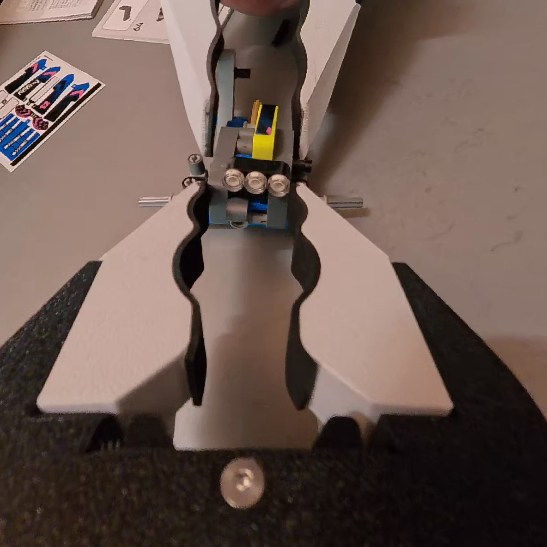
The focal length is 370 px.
- measured depth of point (x=20, y=375) (centimetres): 6.7
- point (x=180, y=325) camera distance (centimetres): 7.8
- point (x=385, y=154) depth from viewpoint (centimetres): 18.7
- distance from point (x=286, y=327) to point (x=153, y=62) (centimetres): 20.2
- point (x=390, y=231) camera depth (centimetres): 17.3
- point (x=153, y=62) depth from viewpoint (centimetres): 23.5
